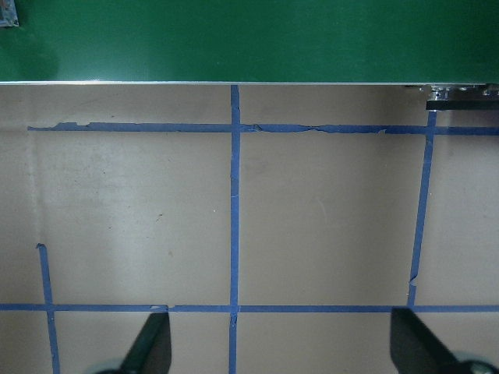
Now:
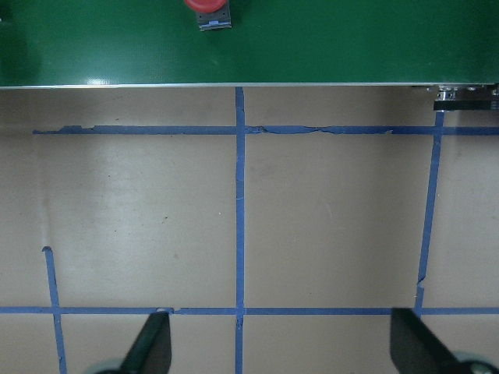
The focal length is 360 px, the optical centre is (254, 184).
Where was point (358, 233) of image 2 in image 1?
[351, 231]
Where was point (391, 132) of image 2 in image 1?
[385, 131]
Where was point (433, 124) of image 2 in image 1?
[425, 123]
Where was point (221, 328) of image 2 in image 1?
[215, 326]
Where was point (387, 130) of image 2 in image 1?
[381, 129]
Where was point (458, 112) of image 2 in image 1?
[450, 112]
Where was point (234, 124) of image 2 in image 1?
[229, 122]
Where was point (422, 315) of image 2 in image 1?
[417, 314]
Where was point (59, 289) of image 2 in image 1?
[53, 286]
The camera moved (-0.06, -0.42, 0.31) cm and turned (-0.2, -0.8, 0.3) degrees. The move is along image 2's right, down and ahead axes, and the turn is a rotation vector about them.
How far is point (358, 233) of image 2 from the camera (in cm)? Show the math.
In image 1: (351, 231)
Lens distortion: small
Without the rotation = (351, 231) rotated by (0.2, 0.8, -0.3) degrees = (357, 229)
Parallax in y = 229 - 233 = -4 px, too small to triangulate
Depth ≈ 45.4 cm
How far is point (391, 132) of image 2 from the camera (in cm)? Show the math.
In image 1: (385, 131)
Lens distortion: small
Without the rotation = (385, 131) rotated by (0.2, 0.8, -0.3) degrees = (391, 129)
Parallax in y = 129 - 132 = -3 px, too small to triangulate
Depth ≈ 42.7 cm
